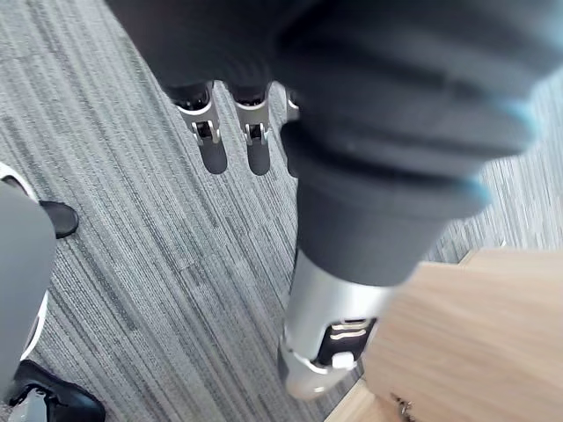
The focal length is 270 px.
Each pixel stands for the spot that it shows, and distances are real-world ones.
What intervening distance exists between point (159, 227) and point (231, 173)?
0.206 m

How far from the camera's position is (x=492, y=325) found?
18.34 inches

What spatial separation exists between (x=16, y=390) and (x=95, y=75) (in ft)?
1.865

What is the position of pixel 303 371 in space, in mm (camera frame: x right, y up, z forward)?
(4, -43, 75)

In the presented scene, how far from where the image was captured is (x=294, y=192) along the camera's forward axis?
75.4 cm

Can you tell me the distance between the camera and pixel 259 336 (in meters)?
0.682

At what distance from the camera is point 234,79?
0.075 meters

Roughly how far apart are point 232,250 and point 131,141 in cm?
31.6

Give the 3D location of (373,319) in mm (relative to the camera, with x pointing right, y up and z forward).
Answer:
(21, -25, 66)

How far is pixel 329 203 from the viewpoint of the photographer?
5.3cm

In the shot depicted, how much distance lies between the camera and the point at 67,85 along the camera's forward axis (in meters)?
0.485

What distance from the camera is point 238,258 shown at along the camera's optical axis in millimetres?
658

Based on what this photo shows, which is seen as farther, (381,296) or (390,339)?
(390,339)

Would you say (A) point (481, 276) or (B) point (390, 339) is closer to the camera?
(A) point (481, 276)

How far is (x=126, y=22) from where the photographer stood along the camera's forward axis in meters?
0.065

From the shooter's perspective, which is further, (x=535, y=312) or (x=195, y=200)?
(x=195, y=200)

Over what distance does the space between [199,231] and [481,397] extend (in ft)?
2.201

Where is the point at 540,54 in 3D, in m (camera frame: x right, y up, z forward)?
(0.038, 0.025, 0.040)

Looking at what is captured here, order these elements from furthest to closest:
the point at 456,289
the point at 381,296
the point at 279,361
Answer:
the point at 456,289
the point at 279,361
the point at 381,296

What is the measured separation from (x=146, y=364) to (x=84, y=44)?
0.636 meters

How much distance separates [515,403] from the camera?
1.523ft

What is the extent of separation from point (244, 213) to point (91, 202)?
31.2cm

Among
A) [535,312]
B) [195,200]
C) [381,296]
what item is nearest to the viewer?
[381,296]
